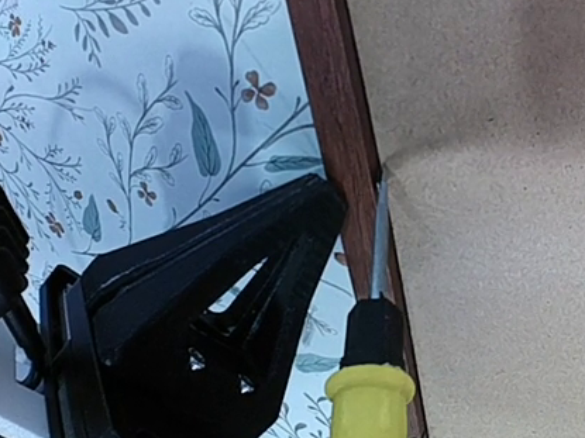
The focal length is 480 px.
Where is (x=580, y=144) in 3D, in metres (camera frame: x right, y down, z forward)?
(0.074, -0.020, 0.109)

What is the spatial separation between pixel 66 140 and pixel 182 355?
0.548 feet

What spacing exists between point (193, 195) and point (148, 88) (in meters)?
0.049

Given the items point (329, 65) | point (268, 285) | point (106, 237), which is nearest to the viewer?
point (329, 65)

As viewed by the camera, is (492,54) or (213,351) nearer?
(492,54)

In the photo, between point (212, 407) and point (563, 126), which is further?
point (212, 407)

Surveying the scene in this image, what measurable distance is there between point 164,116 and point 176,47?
0.031m

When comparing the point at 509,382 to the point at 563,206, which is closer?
the point at 563,206

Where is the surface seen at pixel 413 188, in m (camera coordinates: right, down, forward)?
(0.036, -0.009, 0.141)

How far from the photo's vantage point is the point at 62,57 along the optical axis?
212mm

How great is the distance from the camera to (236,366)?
14.2cm

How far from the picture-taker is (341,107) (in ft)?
0.442

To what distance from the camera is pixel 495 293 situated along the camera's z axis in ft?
0.468

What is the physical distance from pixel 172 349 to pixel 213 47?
105 millimetres

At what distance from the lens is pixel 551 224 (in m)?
0.122

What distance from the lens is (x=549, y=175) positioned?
0.384 feet

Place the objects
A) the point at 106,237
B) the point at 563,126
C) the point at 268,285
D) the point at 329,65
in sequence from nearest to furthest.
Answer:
the point at 563,126 < the point at 329,65 < the point at 268,285 < the point at 106,237

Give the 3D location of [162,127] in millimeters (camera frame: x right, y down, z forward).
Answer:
(-55, -38, 196)

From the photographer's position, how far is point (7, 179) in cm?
30.1

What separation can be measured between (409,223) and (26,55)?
0.221 metres

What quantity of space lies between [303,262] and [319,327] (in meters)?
0.066

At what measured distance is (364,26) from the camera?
125 millimetres

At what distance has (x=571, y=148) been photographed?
4.34 inches
